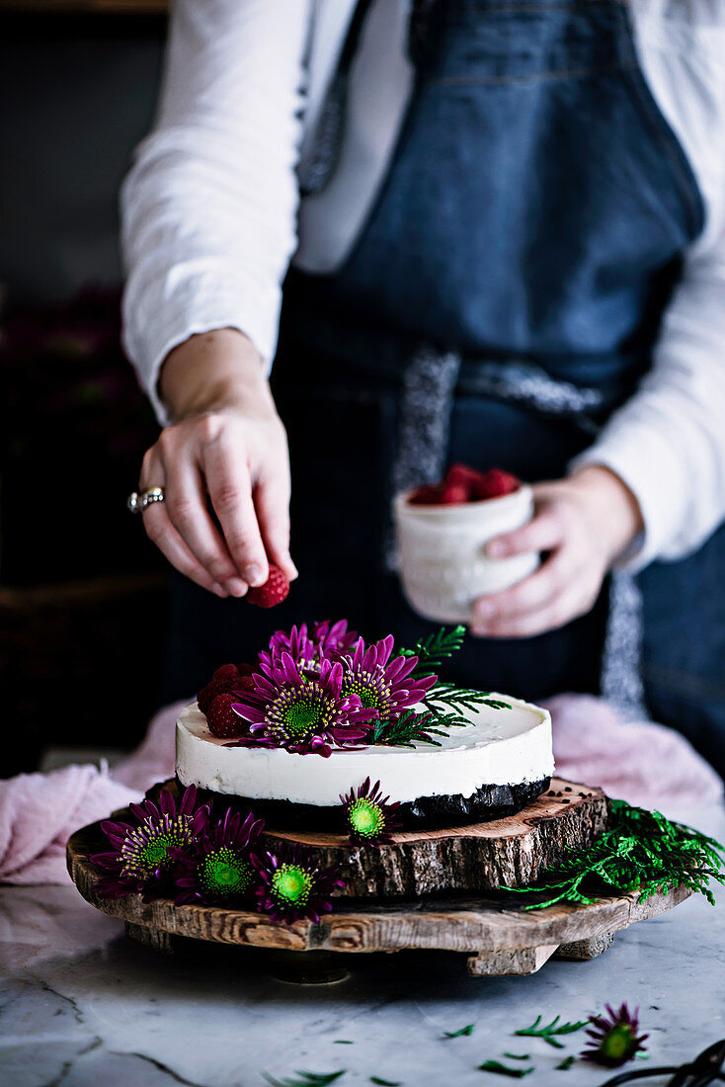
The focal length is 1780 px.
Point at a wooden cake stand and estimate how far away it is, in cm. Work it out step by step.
Position in the image: (415, 895)
Endpoints: (94, 904), (689, 891)
Apparent size = √((689 − 94)² + (904 − 891)²) = 595 px
Real size ≈ 31.3 cm
Depth = focal length × real size / apparent size = 1780 × 31.3 / 595 = 93.6 cm
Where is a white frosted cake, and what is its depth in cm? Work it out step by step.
Position in the image: (404, 773)
Endpoints: (176, 773), (551, 767)
Apparent size = √((551 − 176)² + (773 − 767)²) = 375 px
Real size ≈ 20.5 cm
Depth = focal length × real size / apparent size = 1780 × 20.5 / 375 = 97.3 cm
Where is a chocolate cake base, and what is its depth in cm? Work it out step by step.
Position in the image: (406, 813)
Endpoints: (181, 787), (545, 787)
Apparent size = 545 − 181 = 364 px
Real size ≈ 20.0 cm
Depth = focal length × real size / apparent size = 1780 × 20.0 / 364 = 97.8 cm
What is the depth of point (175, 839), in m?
0.96
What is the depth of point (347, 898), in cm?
93.7
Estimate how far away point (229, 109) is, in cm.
132.4
